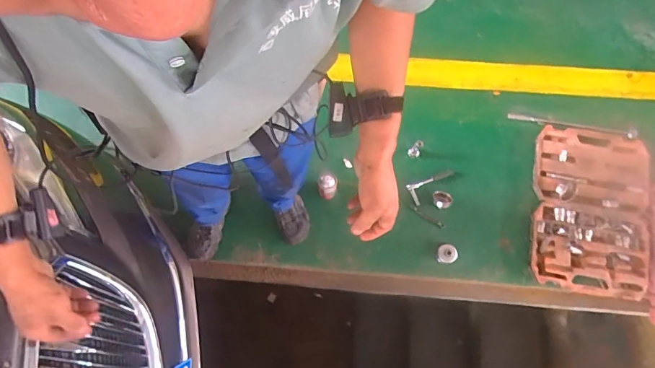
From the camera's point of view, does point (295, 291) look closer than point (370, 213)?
No

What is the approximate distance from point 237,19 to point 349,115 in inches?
11.45

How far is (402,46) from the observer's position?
1.672 ft

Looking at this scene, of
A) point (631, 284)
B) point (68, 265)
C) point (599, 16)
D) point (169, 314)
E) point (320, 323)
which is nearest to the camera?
point (68, 265)

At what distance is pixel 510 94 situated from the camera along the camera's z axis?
62.67 inches

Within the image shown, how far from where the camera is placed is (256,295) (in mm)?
2601

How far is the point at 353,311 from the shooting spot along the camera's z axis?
8.300 feet

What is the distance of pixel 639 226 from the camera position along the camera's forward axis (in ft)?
4.669

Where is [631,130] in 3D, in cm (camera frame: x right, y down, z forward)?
(113.1, -19.7, 153.3)

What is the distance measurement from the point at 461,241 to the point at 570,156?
1.683 feet

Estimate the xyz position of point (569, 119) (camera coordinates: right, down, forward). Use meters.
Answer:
(0.934, -0.249, 1.589)

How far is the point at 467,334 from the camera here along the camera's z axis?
2109mm

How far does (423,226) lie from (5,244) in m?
1.237

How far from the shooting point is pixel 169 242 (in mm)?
1228

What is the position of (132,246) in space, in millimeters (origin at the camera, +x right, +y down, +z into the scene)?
(-482, 154, 1018)

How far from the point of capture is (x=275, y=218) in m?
1.465

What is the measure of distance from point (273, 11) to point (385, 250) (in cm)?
127.9

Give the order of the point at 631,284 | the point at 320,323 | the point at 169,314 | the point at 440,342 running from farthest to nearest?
the point at 320,323 → the point at 440,342 → the point at 631,284 → the point at 169,314

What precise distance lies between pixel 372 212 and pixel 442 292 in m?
1.119

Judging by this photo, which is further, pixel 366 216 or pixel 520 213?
pixel 520 213

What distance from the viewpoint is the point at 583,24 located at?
1.650m

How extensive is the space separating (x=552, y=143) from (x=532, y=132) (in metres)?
0.079

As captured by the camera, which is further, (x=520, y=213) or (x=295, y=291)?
(x=295, y=291)
